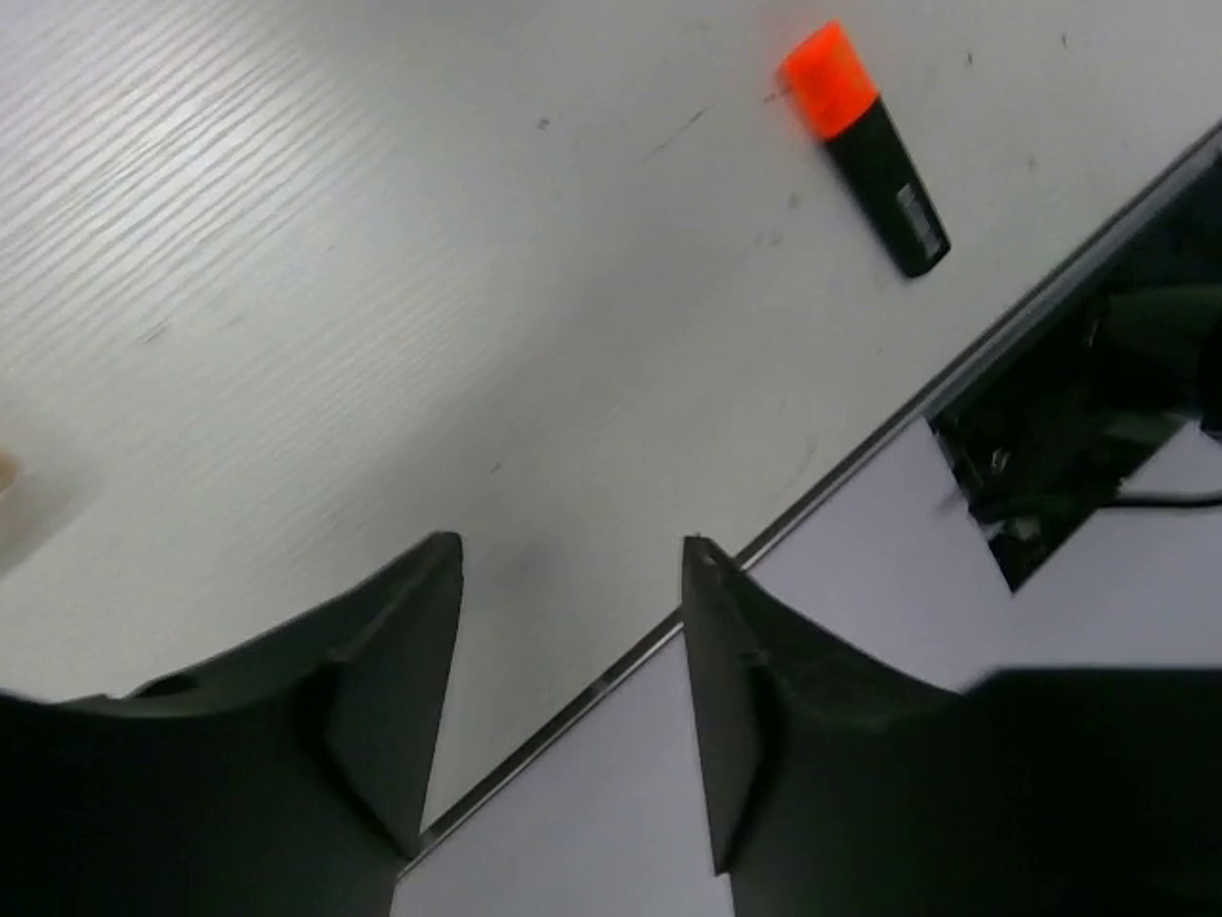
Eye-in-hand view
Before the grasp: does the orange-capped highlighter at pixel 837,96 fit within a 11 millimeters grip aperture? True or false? False
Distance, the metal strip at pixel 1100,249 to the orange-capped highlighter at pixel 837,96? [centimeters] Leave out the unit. 17.2
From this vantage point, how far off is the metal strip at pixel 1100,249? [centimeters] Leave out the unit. 35.3
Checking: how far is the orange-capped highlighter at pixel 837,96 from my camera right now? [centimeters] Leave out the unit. 27.8
